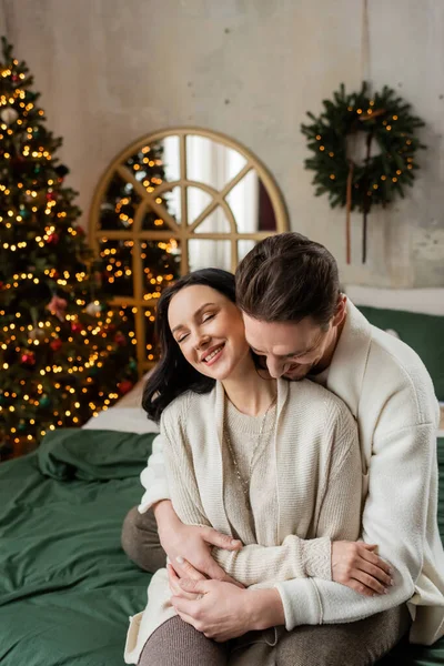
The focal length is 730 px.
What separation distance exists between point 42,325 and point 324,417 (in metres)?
2.10

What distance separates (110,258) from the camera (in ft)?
13.1

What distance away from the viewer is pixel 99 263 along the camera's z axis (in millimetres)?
3525

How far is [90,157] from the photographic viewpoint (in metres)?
3.96

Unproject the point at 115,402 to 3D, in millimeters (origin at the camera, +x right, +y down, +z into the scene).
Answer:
(-550, 360, 3764)

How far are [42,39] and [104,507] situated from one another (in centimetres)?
277

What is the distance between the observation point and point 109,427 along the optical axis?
2926 mm

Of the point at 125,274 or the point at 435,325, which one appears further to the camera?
the point at 125,274

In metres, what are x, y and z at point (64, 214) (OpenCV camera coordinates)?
(-0.72, -0.54, 3.31)

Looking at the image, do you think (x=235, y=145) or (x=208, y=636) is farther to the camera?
(x=235, y=145)

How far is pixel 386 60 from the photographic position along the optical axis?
138 inches

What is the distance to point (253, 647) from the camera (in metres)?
1.32

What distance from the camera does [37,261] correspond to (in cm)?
316

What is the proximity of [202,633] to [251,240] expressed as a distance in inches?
106

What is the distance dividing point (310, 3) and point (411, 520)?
296 centimetres

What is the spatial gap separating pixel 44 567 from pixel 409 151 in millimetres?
2528

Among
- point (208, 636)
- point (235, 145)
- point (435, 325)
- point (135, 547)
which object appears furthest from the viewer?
point (235, 145)

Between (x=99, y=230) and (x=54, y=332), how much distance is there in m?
0.95

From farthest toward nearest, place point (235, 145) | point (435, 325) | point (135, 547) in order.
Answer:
point (235, 145)
point (435, 325)
point (135, 547)

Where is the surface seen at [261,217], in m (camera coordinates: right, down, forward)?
(0.21, -0.61, 3.80)

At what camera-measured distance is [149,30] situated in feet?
12.3

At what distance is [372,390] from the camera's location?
1.35m
